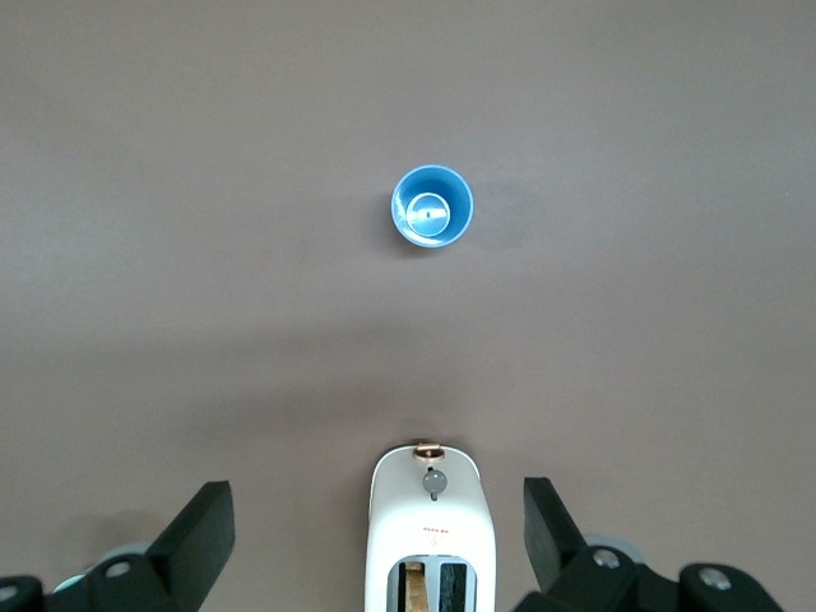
Viewed through the wrist-mounted camera, the blue cup is displaced vertically from the gripper's boresight by 13.5 centimetres up.
Measured left/right from the fingertips, the blue cup sits 3.8 centimetres right.
Measured along the approach axis, the fingertips are short of the blue cup by 42.0 centimetres.
